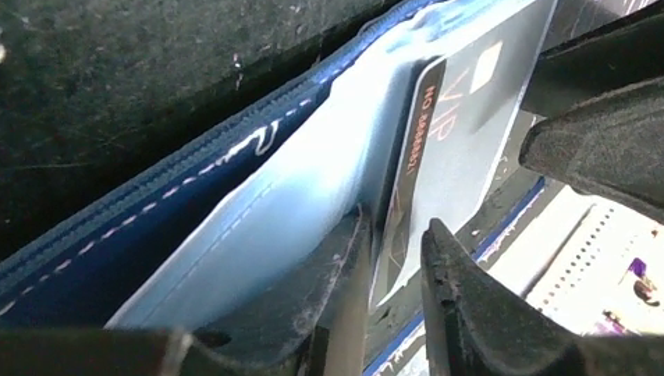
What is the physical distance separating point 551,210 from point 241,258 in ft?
1.465

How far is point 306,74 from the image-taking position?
3.66 inches

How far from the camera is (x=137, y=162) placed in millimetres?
84

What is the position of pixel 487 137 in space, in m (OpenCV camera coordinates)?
(0.043, -0.014, 0.163)

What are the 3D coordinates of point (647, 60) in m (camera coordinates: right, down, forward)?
(0.087, -0.035, 0.155)

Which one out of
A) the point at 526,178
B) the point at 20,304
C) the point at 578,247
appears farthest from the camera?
the point at 578,247

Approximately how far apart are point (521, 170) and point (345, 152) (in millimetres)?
212

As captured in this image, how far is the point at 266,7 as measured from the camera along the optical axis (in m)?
0.084

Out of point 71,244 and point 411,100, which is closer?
point 71,244

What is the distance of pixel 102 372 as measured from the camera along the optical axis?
3.5 cm

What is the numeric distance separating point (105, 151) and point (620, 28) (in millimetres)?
135

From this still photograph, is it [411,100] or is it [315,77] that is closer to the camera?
[315,77]

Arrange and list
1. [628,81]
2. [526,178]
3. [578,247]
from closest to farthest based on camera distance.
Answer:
1. [628,81]
2. [526,178]
3. [578,247]

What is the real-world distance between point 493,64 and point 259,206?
73mm

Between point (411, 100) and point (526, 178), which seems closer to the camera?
point (411, 100)

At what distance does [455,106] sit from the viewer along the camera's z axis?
0.439 feet

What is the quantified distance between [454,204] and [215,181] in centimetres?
10.3

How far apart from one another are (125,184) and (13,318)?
1.9 centimetres

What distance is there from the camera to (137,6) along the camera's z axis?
6.9 centimetres

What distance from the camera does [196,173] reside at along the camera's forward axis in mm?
83

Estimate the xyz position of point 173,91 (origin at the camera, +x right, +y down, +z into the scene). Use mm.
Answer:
(-21, -13, 81)

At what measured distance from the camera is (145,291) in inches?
3.39

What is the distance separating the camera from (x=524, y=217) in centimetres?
38.2
